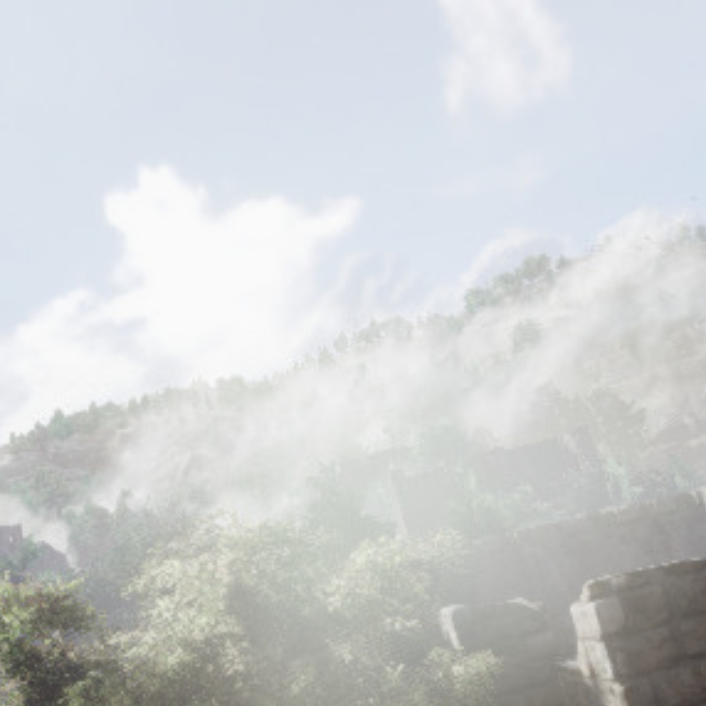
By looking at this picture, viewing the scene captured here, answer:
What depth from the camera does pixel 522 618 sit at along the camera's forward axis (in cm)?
1121

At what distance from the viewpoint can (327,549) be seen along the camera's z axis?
17.2m

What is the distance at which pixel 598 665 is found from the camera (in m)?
6.85

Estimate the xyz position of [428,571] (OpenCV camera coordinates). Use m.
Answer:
(1.49, 4.68, 16.51)

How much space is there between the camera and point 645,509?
22.8 meters

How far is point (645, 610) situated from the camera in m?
6.80

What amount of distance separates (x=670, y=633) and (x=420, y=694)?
10.7 feet

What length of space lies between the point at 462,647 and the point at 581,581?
1316cm

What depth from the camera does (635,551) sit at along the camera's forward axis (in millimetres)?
22398

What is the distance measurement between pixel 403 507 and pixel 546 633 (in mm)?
60958

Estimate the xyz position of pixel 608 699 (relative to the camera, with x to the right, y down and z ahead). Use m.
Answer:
(2.14, 3.00, 6.79)

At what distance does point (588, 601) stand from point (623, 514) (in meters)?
16.9

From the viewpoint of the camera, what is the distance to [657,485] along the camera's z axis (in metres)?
66.3

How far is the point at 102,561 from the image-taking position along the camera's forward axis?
4944 centimetres

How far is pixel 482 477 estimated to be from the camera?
239ft

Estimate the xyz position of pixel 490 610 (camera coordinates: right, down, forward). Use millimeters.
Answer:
(1872, 3708, 11163)

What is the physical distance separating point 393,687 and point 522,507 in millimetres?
55685
